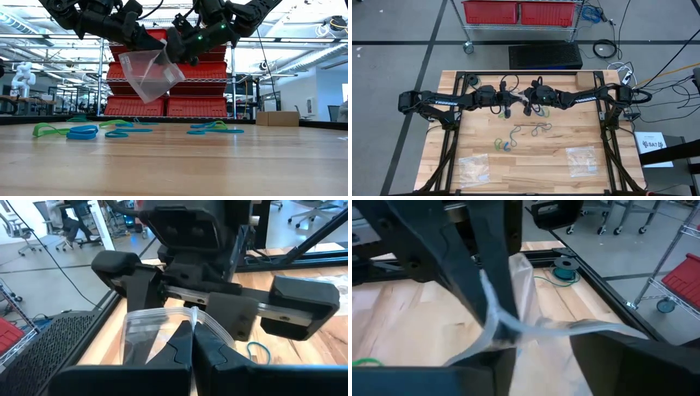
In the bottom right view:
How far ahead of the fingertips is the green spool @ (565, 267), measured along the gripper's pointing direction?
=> 364 mm
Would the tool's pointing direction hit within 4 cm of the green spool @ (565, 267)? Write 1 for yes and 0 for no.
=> 0
